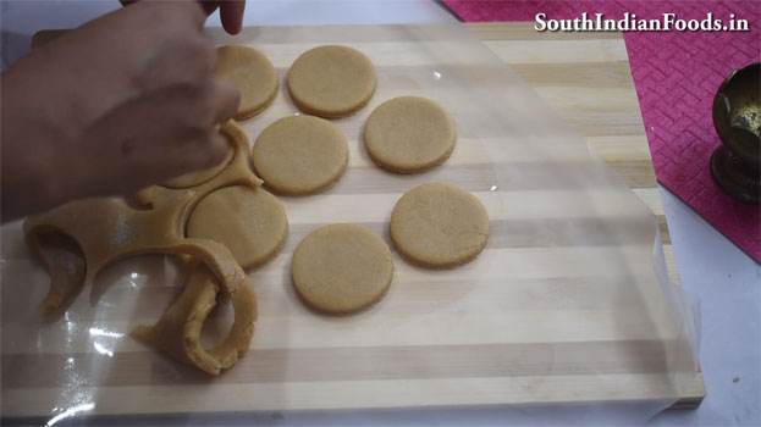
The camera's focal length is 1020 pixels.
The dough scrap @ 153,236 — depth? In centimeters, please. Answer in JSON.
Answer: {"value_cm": 54.2}
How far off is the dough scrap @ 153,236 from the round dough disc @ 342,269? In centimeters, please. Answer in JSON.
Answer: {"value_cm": 10.2}
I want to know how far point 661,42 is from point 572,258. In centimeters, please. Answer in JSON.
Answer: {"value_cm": 19.2}
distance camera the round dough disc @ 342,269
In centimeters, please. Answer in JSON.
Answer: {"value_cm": 54.1}
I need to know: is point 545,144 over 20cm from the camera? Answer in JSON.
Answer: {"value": true}
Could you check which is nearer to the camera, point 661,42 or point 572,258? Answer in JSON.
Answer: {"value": "point 572,258"}
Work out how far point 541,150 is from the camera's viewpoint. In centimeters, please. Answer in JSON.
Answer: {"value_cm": 58.7}
